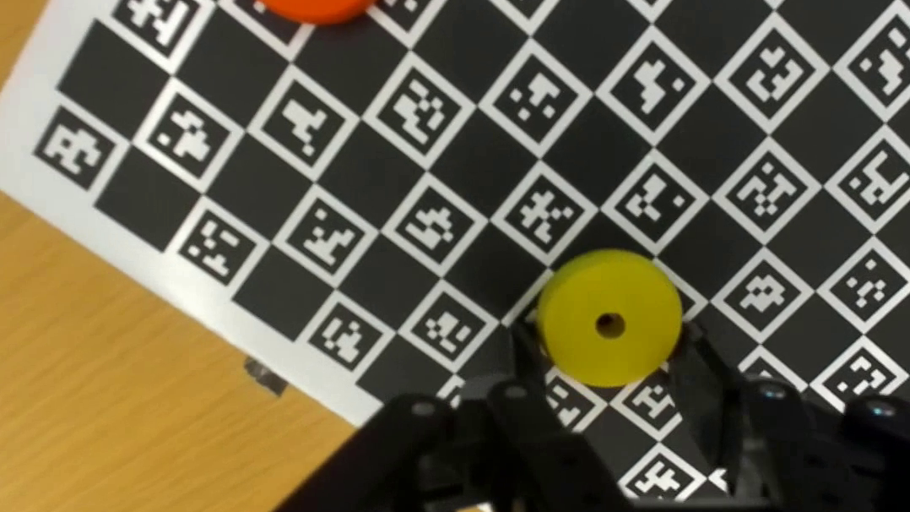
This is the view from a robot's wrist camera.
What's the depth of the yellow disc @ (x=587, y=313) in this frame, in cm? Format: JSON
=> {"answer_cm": 15.7}
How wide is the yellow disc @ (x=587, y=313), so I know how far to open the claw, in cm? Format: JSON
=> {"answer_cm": 3.6}
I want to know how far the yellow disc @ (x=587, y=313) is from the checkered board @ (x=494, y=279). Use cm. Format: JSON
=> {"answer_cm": 2.6}
